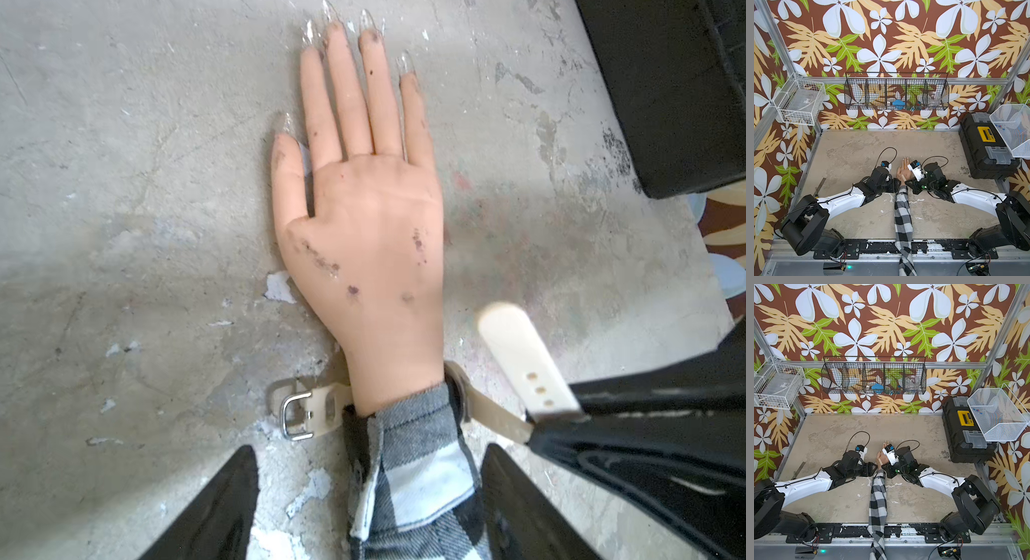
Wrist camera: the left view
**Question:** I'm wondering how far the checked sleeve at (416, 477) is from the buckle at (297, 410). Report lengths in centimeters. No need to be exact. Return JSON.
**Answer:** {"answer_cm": 6}

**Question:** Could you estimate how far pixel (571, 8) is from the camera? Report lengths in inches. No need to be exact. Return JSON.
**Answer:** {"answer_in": 17}

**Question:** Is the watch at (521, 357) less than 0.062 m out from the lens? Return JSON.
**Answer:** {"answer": false}

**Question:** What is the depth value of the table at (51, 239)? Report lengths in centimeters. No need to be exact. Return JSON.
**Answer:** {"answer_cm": 14}

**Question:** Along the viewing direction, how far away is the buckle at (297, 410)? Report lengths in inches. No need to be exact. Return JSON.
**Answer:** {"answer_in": 7}

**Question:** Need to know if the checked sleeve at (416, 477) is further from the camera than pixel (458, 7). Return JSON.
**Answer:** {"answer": false}

